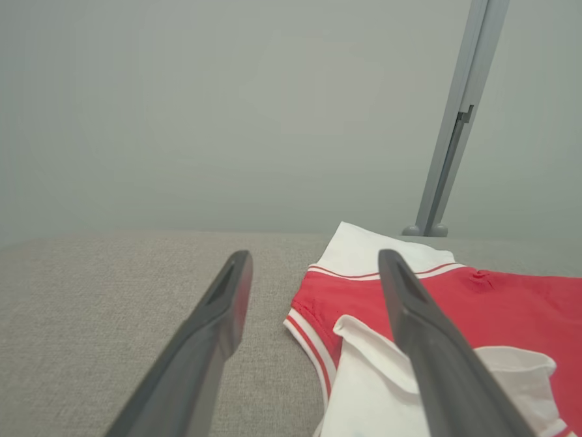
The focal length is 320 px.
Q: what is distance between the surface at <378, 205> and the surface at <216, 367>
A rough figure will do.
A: around 0.65 m
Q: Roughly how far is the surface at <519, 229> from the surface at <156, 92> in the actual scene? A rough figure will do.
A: around 0.84 m
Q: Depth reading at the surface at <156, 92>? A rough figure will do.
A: around 0.59 m
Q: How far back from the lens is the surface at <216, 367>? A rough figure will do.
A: around 0.07 m
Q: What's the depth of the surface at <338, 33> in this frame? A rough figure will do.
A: around 0.55 m
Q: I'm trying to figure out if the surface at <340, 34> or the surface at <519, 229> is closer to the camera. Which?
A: the surface at <340, 34>
